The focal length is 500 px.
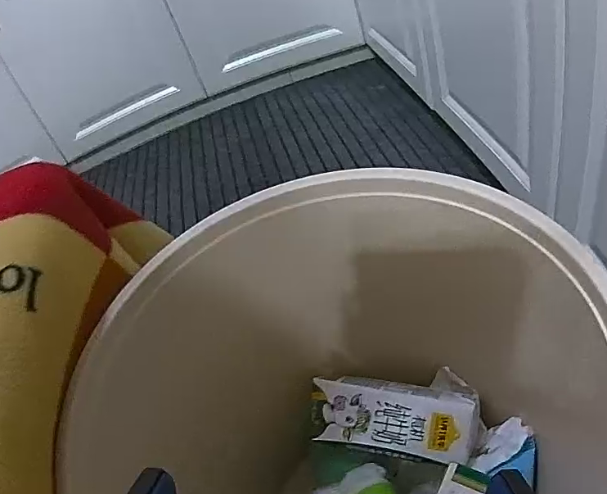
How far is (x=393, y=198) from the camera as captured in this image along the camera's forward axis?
0.274m

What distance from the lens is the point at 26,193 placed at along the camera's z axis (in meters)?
0.260

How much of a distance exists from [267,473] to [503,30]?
2.010 feet

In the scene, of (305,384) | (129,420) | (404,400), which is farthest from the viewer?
(305,384)

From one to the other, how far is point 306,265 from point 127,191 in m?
1.067

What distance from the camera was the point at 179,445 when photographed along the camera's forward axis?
0.281 metres

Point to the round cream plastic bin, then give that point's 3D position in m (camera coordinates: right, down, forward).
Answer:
(236, 290), at (-0.040, 0.026, 0.304)

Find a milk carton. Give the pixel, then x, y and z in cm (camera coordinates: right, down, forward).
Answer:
(391, 421), at (6.1, 12.0, 33.1)

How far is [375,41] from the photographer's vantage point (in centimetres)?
125.0

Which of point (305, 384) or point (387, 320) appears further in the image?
point (305, 384)

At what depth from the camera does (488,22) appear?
636 millimetres

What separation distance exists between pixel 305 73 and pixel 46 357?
1320 millimetres

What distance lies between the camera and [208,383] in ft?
1.017

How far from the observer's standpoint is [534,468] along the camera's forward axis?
0.280 metres

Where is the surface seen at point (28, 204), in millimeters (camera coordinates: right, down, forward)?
(-151, -30, 250)

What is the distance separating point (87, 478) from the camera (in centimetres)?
18.8

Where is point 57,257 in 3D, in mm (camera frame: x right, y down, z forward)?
(-122, 1, 231)

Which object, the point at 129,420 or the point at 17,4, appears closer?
the point at 129,420

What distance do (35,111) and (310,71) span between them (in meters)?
0.782
